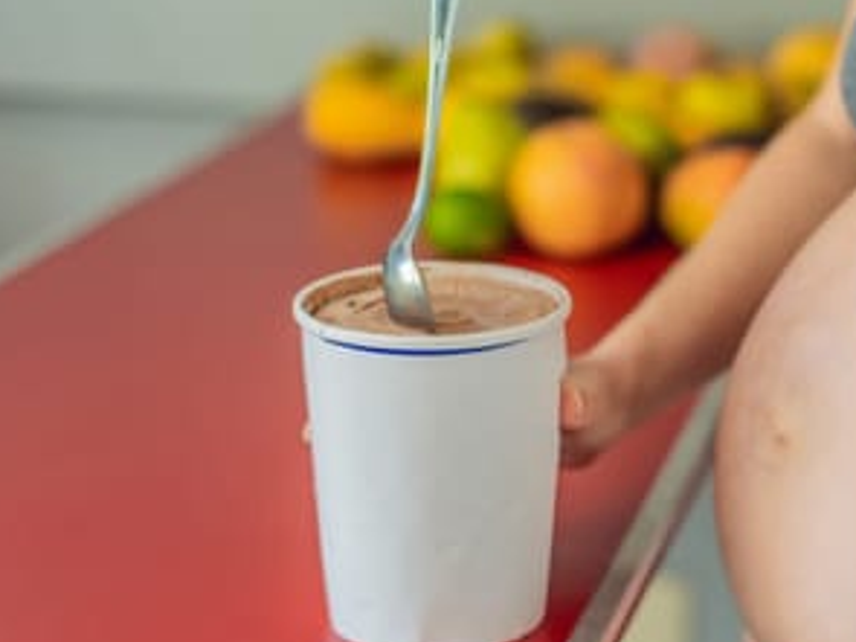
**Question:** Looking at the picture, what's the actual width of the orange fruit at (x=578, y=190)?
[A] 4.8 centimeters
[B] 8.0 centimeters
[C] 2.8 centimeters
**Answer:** [B]

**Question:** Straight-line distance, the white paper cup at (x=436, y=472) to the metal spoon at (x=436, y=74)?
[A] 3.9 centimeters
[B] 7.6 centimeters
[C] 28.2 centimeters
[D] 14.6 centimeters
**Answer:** [D]

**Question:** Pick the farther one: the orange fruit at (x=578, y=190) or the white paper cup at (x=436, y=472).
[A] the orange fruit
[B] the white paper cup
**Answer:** [A]

